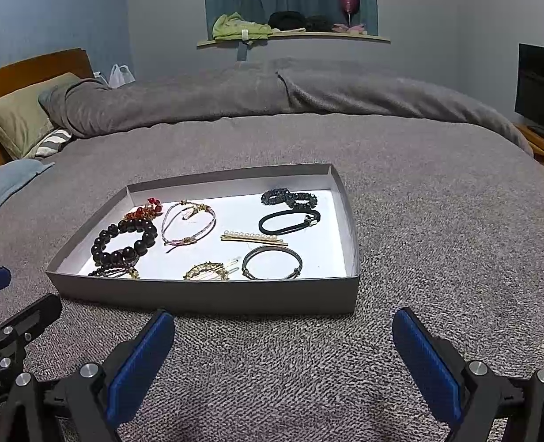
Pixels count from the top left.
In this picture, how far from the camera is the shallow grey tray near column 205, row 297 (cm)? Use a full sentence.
Along the camera's viewing axis, the shallow grey tray near column 205, row 297 is 18.0cm out.
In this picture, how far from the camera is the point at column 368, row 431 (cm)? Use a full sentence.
Along the camera's viewing axis, the point at column 368, row 431 is 11.1cm out.
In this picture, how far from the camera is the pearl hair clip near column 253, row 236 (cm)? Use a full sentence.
Along the camera's viewing axis, the pearl hair clip near column 253, row 236 is 26.3cm out.
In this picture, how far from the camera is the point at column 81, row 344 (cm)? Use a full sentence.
Along the camera's viewing axis, the point at column 81, row 344 is 16.6cm out.
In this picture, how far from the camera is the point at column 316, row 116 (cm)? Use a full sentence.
Along the camera's viewing axis, the point at column 316, row 116 is 67.4cm out.
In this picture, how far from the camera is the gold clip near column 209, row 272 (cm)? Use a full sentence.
Along the camera's viewing axis, the gold clip near column 209, row 272 is 23.1cm out.
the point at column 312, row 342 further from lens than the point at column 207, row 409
Yes.
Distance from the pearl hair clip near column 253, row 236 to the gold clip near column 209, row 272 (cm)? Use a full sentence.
The estimated distance from the pearl hair clip near column 253, row 236 to the gold clip near column 209, row 272 is 5.7cm.
